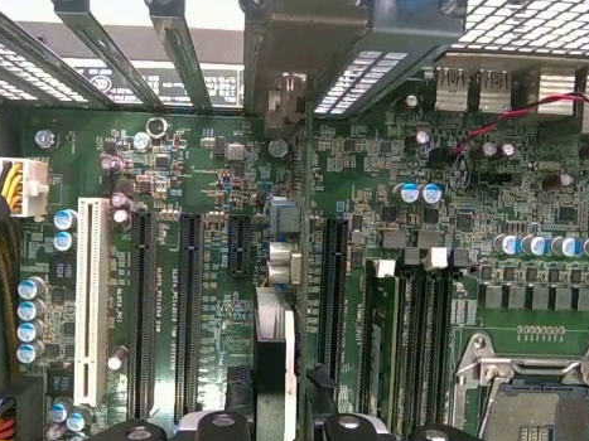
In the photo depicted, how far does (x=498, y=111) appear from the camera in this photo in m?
0.211

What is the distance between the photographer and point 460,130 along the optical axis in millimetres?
221

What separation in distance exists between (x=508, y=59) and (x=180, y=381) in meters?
0.184

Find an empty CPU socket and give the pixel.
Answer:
(537, 403)

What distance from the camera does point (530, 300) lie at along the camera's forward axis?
0.745 ft

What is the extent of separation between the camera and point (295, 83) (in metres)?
0.155

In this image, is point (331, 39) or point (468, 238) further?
point (468, 238)

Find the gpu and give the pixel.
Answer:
[273,360]

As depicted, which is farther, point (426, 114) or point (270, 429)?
point (426, 114)

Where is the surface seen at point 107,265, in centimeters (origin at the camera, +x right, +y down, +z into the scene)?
(-8.0, 1.9, 20.7)

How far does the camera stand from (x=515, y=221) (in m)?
0.227

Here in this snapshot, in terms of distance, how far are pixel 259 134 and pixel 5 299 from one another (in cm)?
12.9

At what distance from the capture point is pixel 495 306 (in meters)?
0.224

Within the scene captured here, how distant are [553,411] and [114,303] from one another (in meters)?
0.201

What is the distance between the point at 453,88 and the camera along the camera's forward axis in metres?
0.206

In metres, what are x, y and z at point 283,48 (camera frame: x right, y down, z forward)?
(-0.003, -0.042, 0.120)

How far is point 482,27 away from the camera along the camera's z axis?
0.531 feet

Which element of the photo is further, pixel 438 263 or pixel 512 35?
pixel 438 263

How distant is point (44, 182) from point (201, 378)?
0.353ft
